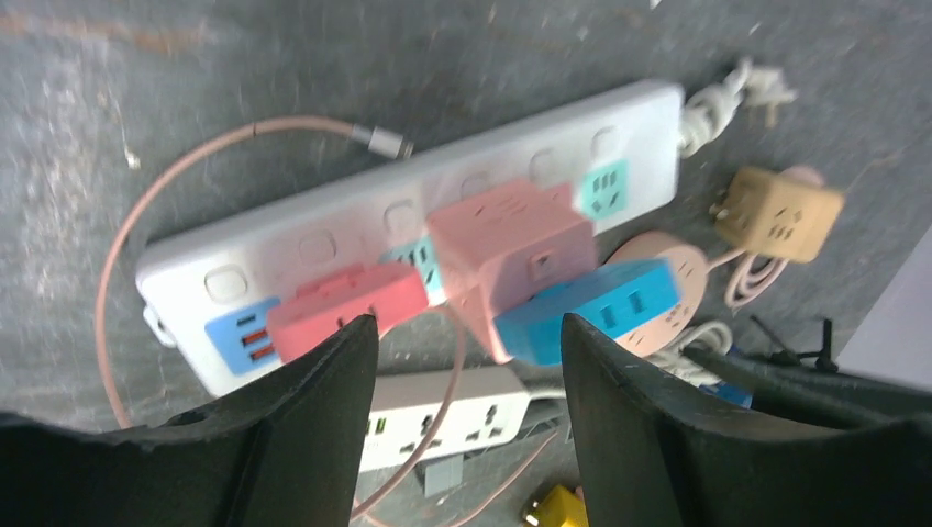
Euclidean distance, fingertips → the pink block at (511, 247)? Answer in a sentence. The distance separating the pink block at (511, 247) from the fingertips is 0.060 metres.
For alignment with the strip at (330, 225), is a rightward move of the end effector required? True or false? false
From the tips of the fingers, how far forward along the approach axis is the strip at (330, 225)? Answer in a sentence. Looking down the gripper's axis, the fingertips are behind the strip at (330, 225) by 0.072 metres.
